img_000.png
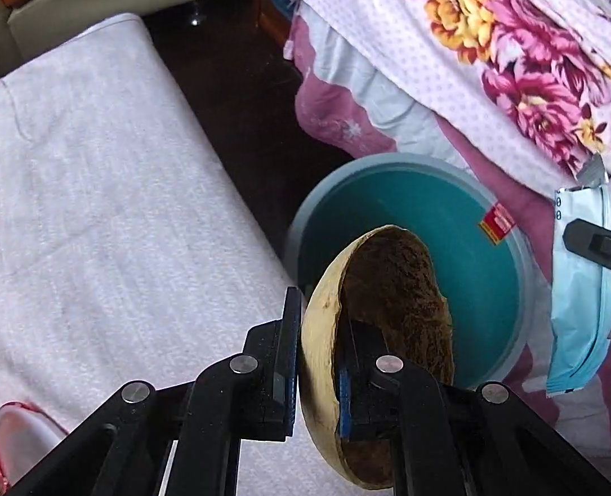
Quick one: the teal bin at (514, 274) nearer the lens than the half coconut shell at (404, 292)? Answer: no
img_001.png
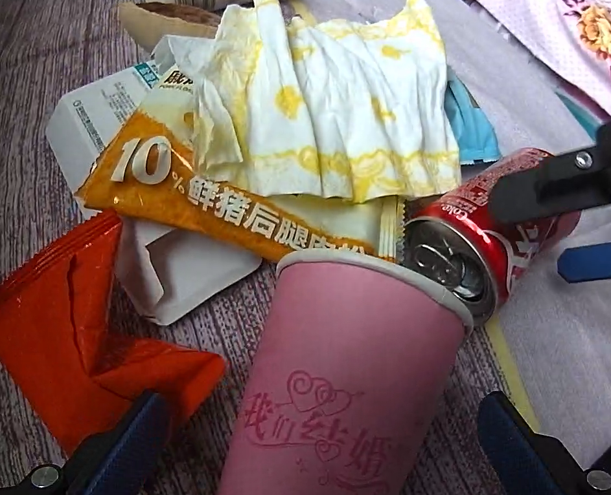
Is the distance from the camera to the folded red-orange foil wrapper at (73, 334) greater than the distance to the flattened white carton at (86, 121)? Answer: no
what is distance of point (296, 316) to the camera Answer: approximately 10.8 cm
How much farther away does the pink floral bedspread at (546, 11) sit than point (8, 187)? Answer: approximately 36.7 cm
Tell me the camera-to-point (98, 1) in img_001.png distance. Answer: approximately 26.8 cm
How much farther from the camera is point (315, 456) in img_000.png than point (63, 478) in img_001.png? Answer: 10.0 cm
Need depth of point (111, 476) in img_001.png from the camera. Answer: approximately 7.1 cm
